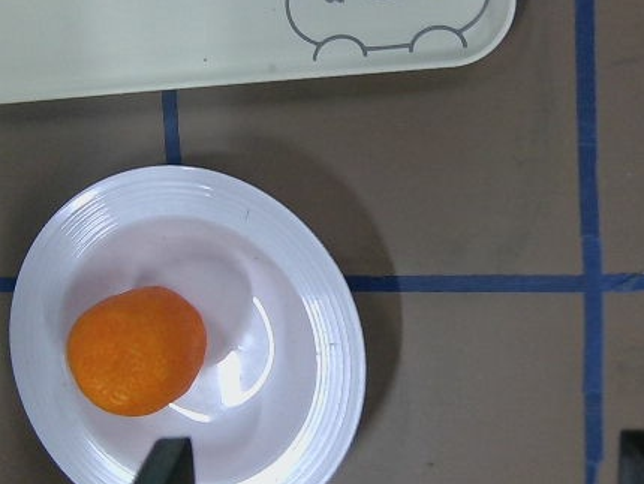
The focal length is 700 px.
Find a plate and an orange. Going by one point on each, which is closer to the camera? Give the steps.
Plate: at (268, 412), depth ~ 42.8 cm
Orange: at (140, 342), depth ~ 37.8 cm
Comparison: 37.8 < 42.8
Closer: orange
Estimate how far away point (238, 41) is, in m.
0.41
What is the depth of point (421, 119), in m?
0.40
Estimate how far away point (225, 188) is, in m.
0.39
